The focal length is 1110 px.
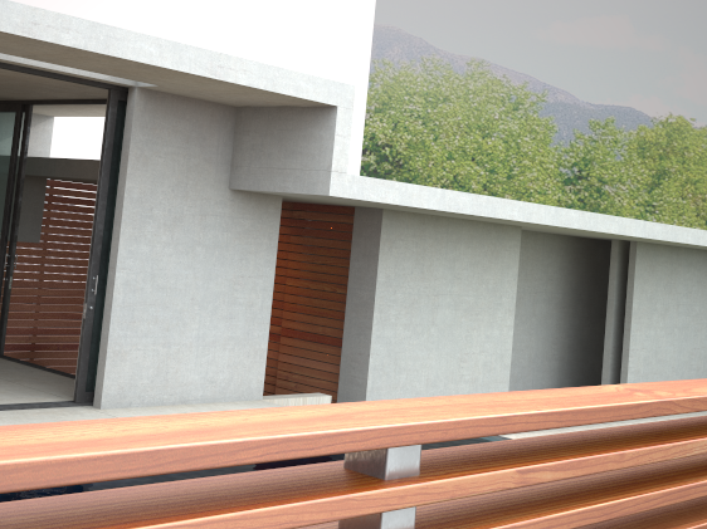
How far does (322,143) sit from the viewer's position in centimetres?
1137

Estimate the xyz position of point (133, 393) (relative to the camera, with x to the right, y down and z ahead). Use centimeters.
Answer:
(-226, 132, 1153)

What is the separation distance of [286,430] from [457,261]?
14343 mm

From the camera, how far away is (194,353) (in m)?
12.1

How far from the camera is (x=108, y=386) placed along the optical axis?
11.3 meters

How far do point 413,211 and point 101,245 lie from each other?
15.3 feet

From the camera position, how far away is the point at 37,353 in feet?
54.9

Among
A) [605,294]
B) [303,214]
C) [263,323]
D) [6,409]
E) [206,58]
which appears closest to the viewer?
[206,58]

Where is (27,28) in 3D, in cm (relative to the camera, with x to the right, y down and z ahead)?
(-255, -184, 841)

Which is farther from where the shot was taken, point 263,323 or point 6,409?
point 263,323

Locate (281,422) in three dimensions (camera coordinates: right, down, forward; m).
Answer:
(-0.09, 0.20, 1.47)

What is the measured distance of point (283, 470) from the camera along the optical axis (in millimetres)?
1598

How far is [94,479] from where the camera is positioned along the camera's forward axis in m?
1.18

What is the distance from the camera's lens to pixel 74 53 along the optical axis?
9101mm

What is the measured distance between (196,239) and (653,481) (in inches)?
393

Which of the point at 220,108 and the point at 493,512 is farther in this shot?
the point at 220,108

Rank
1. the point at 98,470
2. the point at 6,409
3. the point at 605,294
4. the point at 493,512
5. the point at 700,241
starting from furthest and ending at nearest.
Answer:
the point at 605,294 > the point at 700,241 > the point at 6,409 > the point at 493,512 > the point at 98,470

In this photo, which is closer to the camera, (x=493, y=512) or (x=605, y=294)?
(x=493, y=512)

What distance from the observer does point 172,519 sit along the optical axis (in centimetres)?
128

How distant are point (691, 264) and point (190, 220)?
41.0 ft

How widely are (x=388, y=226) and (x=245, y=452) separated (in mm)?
13133

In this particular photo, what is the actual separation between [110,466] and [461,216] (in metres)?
13.6

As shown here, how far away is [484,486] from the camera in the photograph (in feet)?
5.71
